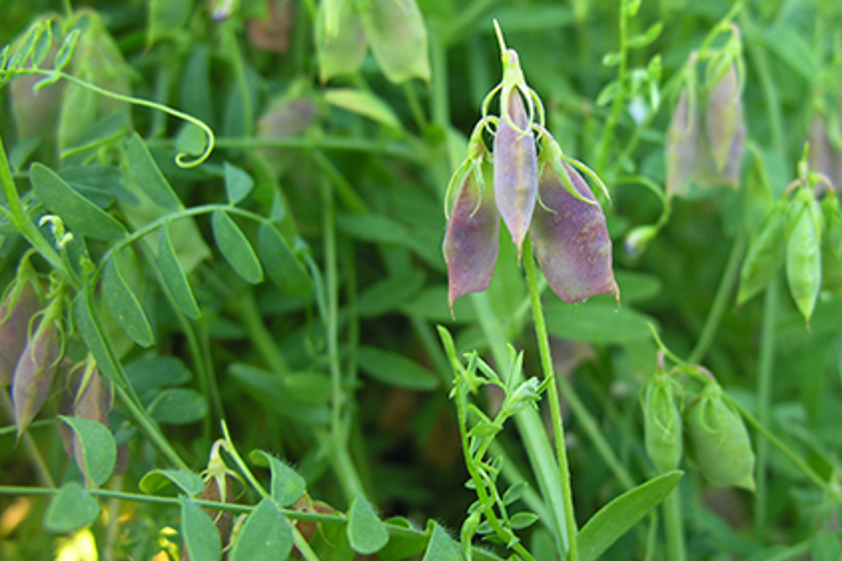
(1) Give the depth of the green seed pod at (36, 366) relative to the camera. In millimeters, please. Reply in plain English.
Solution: Looking through the camera, the green seed pod at (36, 366) is about 163 millimetres away.
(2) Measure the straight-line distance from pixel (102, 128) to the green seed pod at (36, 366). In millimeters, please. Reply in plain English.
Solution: The real-world distance between pixel (102, 128) and the green seed pod at (36, 366) is approximately 48 millimetres.
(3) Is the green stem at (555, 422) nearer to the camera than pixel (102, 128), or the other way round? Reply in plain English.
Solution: Of pixel (102, 128) and the green stem at (555, 422), the shallower in depth is the green stem at (555, 422).
